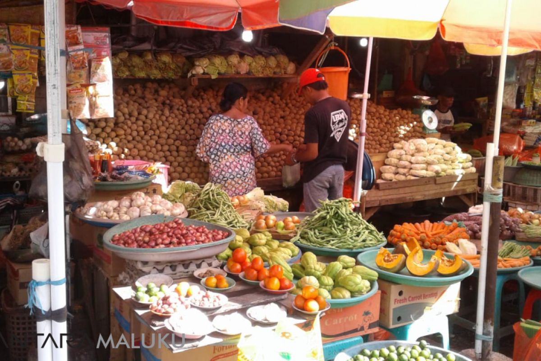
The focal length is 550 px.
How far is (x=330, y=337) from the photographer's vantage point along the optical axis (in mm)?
3098

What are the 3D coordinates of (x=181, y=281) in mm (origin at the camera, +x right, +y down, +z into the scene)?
(-494, 565, 3070)

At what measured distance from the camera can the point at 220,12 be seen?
4453mm

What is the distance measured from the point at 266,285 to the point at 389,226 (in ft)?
17.8

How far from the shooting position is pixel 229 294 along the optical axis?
293 cm

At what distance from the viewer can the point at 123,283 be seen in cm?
333

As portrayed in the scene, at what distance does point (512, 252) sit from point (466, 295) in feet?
2.13

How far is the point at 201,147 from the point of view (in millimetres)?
5676

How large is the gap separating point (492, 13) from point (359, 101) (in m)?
3.52

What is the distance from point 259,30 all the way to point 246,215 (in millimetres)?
3599

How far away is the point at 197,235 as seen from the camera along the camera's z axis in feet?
10.6

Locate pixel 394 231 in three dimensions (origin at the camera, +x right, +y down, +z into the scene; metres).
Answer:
(1.12, 0.46, 4.97)

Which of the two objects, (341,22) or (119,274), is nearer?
(119,274)

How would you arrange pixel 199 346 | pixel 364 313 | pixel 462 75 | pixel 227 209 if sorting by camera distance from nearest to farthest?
pixel 199 346, pixel 364 313, pixel 227 209, pixel 462 75

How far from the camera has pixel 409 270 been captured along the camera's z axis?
340cm

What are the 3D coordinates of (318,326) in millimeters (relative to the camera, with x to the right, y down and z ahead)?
(201, 604, 2285)

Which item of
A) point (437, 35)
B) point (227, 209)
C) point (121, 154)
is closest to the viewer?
point (227, 209)

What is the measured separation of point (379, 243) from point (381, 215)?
447 cm

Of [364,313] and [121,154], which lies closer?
[364,313]

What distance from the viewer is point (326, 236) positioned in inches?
152

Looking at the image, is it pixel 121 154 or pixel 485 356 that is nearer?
pixel 485 356

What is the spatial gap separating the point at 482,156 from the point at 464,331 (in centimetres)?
426

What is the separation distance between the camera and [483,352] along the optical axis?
134 inches
